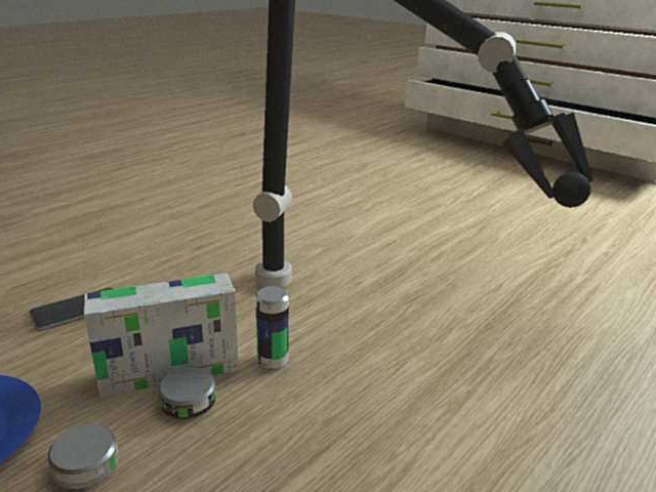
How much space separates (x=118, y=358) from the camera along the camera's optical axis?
0.854m

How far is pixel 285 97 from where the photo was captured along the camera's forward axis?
100.7 centimetres

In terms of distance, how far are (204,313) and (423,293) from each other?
0.492 metres

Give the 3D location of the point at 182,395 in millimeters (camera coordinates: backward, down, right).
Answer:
(-837, 219, -214)

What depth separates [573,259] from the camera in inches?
52.55

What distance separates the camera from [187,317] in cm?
86.4

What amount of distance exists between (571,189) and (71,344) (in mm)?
869

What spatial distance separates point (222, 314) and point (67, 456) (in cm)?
28.6

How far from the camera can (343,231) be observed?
142.6 cm

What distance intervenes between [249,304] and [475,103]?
3.856ft

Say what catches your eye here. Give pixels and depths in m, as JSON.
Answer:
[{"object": "box", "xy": [161, 331], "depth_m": 0.859}, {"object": "can", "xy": [272, 327], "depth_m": 0.907}]

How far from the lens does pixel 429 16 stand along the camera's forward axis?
944 millimetres

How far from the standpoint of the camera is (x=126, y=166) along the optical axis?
1.784m

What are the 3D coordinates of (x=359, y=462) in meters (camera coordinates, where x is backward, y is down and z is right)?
(-0.786, 0.296, 0.042)

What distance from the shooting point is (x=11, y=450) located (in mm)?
753
